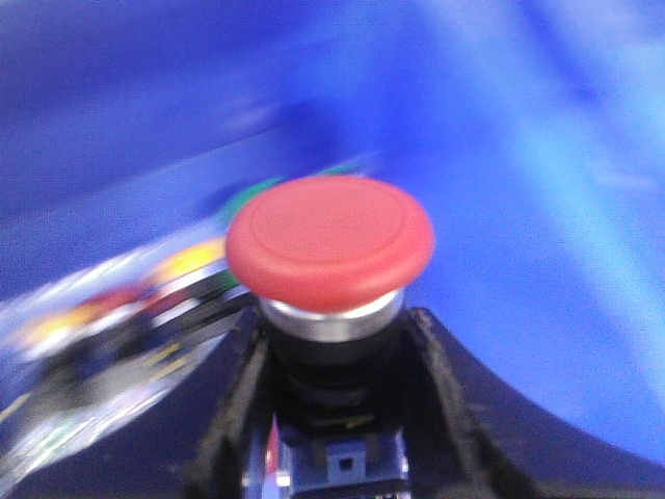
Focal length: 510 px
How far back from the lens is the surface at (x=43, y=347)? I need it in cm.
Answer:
26.8 centimetres.
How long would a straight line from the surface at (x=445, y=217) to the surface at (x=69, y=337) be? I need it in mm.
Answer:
204 millimetres.
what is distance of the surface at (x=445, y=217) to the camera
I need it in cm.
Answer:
22.6 centimetres.
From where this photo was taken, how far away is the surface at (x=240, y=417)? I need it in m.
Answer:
0.082 metres.
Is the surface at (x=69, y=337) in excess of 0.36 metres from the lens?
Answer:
No.
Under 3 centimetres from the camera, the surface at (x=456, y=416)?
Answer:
No.
